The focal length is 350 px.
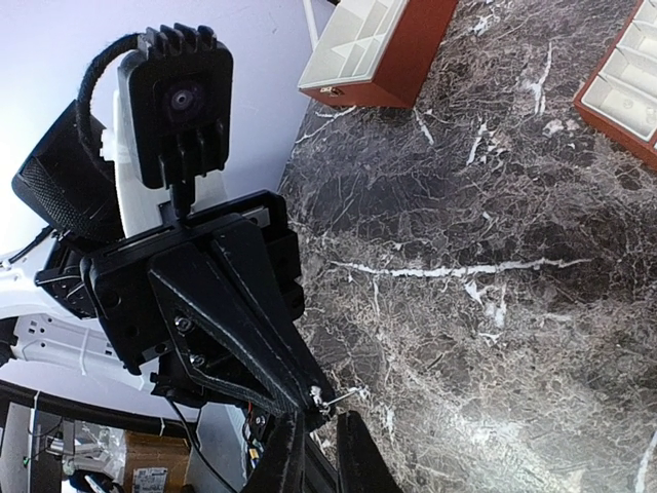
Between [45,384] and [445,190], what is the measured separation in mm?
773

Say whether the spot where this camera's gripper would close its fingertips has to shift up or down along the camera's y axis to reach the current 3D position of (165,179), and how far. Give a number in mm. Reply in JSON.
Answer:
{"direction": "up", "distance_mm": 75}

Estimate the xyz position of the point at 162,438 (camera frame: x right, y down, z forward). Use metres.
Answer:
(-0.353, 0.432, 0.663)

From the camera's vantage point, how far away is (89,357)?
35.0 centimetres

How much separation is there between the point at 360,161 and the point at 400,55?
136mm

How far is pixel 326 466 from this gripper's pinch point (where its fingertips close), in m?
0.263

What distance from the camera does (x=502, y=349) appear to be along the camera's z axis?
0.643 feet

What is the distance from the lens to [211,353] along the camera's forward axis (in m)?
0.138

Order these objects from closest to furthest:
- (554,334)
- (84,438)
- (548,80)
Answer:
(554,334) → (548,80) → (84,438)

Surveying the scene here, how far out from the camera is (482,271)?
0.227 m

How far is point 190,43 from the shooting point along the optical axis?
9.2 cm

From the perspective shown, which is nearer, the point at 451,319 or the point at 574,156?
the point at 574,156

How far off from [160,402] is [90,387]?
6.04 inches

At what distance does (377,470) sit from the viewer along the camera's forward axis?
0.210ft

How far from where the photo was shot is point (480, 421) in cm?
19.0

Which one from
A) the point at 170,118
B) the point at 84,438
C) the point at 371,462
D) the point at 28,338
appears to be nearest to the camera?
the point at 371,462

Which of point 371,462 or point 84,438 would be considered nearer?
point 371,462

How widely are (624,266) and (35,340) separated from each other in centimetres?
54.4

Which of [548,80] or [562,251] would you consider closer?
[562,251]

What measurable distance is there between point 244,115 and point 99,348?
482mm

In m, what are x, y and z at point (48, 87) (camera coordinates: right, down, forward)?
(-0.487, -0.287, 0.460)

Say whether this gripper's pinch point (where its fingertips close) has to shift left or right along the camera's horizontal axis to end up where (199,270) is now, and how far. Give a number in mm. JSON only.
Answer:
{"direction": "left", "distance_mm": 43}

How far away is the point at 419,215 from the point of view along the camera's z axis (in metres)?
0.299

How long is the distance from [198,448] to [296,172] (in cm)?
59.5

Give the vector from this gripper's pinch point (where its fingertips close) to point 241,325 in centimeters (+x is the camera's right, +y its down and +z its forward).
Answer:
(-2.5, -2.7, 1.6)

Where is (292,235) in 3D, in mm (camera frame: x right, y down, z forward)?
(-13, -6, 174)

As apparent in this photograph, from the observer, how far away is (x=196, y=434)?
2.179ft
